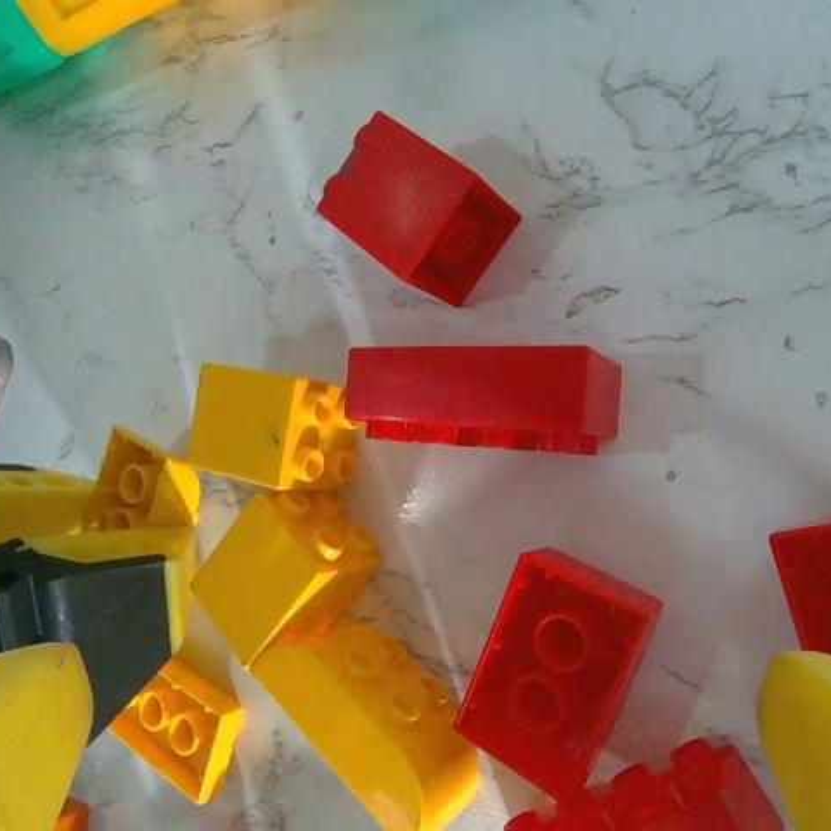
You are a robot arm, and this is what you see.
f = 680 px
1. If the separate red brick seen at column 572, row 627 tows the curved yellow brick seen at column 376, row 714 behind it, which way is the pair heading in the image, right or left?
Right.
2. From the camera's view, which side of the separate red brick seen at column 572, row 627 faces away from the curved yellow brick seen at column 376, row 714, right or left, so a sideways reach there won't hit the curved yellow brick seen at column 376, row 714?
Right.
